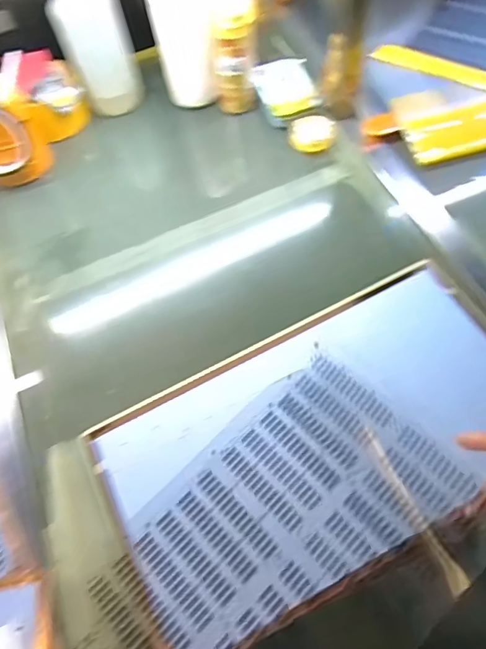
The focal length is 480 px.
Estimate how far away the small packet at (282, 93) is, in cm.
64.4
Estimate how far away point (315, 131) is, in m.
0.606
